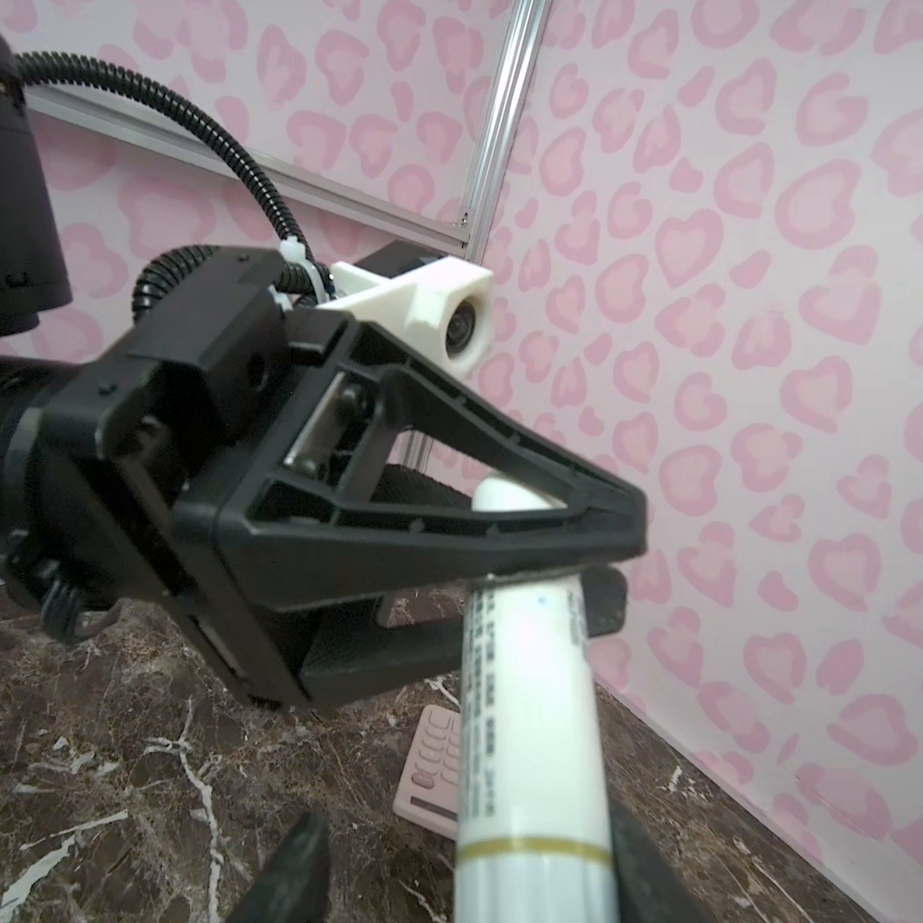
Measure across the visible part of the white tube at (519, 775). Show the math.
Real span ≈ 2.3 cm
Opposite edges: (463, 775), (603, 775)
Span in the image = 603 - 463 = 140 px
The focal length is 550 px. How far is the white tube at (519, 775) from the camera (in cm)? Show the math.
Depth = focal length × real span / span in the image = 550 × 2.3 / 140 = 9.0 cm
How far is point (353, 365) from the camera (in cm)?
12.2
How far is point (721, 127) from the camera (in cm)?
56.6
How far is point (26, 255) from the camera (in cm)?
13.2
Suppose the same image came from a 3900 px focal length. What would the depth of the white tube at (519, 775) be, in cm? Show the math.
Depth = focal length × real span / span in the image = 3900 × 2.3 / 140 = 64.1 cm
